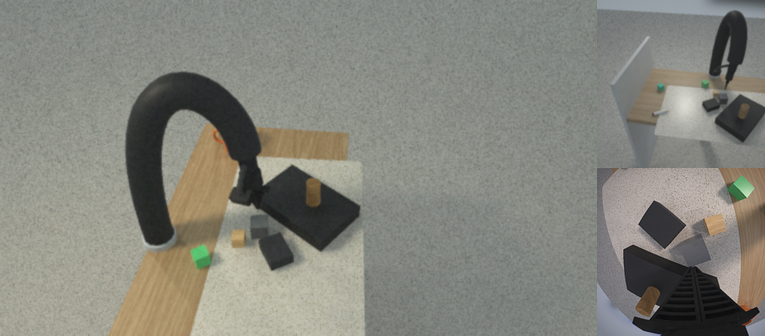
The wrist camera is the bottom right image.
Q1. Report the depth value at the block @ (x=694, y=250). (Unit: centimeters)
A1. 14.9

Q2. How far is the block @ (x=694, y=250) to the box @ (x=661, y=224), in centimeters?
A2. 8.1

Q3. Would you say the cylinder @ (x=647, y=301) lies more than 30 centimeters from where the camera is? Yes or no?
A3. no

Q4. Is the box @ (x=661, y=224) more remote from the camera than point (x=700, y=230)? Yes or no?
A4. no

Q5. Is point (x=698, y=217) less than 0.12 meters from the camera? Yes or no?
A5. no

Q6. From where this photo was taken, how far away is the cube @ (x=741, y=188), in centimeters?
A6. 9.7

